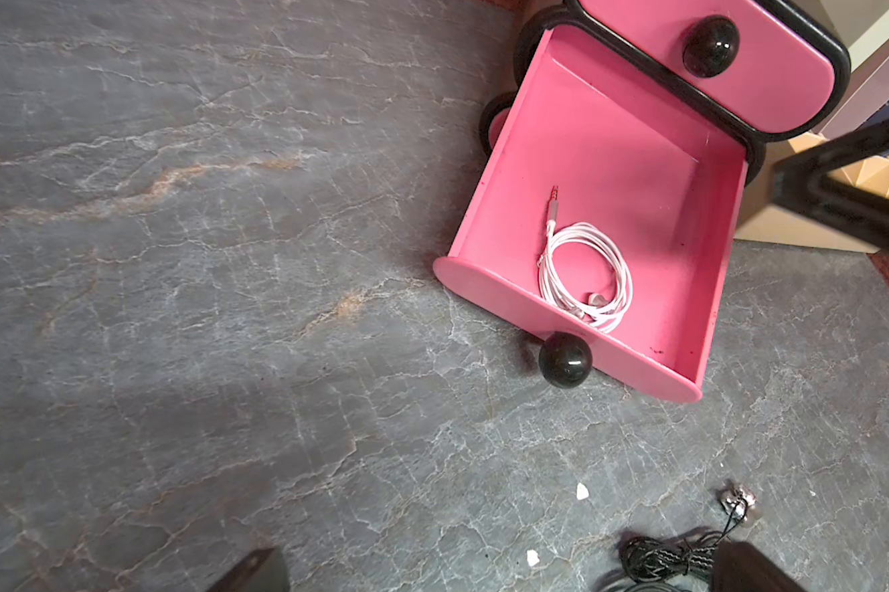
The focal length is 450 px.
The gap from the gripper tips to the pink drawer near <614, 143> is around 30 cm.
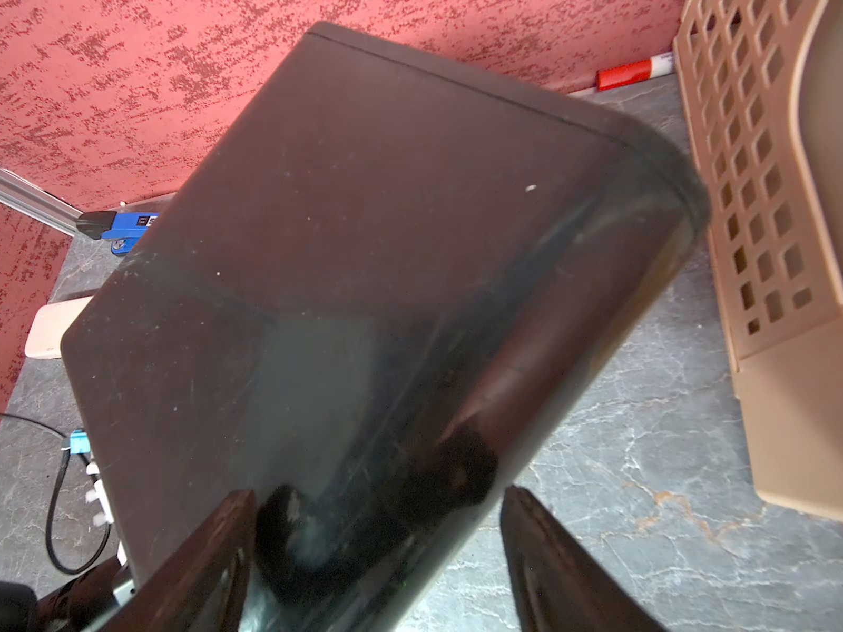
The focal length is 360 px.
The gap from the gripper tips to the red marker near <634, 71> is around 38 cm.
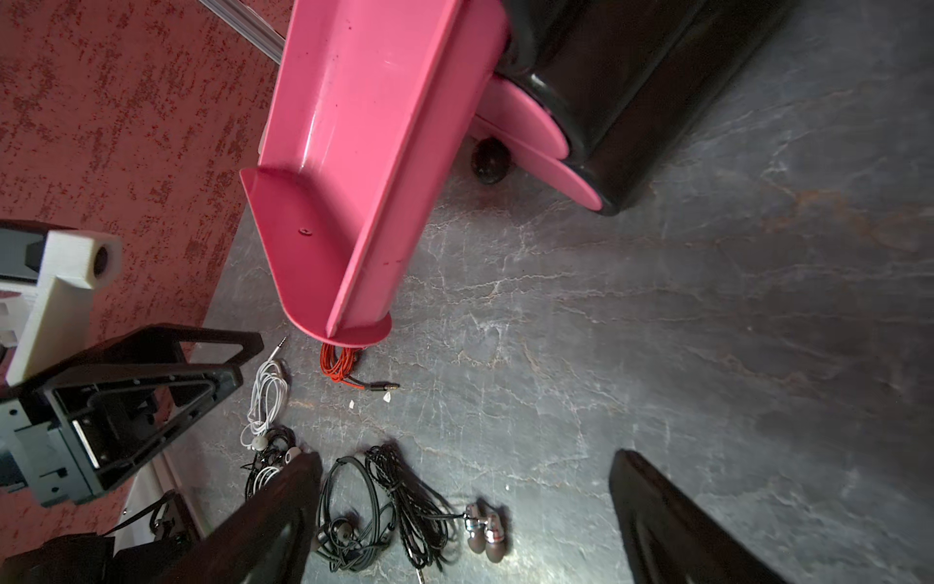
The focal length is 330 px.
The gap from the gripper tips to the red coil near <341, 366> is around 24 cm.
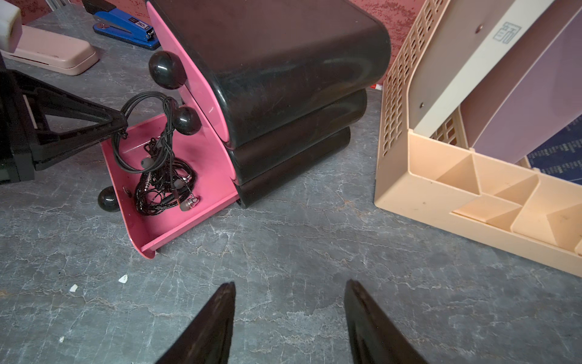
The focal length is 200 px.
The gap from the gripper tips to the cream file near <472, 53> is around 26 cm.
